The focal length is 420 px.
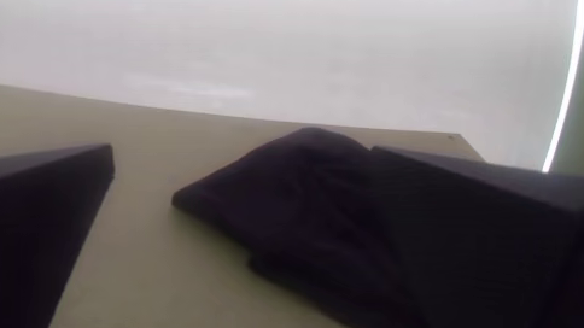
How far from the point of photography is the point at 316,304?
0.887ft

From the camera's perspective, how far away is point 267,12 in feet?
2.016

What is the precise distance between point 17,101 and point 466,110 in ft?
2.394

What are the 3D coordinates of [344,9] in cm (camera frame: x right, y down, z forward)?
(8.6, -23.8, 61.4)

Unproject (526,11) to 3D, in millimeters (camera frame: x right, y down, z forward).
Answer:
(427, -238, 618)

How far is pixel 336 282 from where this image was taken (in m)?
0.272

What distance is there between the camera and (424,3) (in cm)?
61.1

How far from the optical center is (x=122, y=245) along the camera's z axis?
297mm

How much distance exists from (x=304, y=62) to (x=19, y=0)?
0.532 metres

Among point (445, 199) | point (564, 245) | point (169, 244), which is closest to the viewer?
point (564, 245)

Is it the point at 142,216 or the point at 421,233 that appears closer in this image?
the point at 421,233

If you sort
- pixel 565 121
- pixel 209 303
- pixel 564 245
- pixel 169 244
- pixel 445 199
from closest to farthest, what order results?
pixel 564 245 → pixel 445 199 → pixel 209 303 → pixel 169 244 → pixel 565 121

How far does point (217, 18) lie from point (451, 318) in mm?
617

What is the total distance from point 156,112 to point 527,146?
68.7cm

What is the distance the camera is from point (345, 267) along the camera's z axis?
0.918ft

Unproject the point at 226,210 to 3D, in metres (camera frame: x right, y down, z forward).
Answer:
(-0.051, 0.038, 0.331)

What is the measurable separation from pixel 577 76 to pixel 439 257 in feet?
2.675

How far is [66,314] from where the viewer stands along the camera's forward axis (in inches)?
8.82

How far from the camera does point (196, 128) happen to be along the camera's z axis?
0.512 m

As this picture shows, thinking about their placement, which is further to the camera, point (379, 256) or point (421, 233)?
point (379, 256)

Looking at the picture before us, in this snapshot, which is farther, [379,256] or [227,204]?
[227,204]

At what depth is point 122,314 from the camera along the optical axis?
0.780ft

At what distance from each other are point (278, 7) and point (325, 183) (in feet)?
1.206
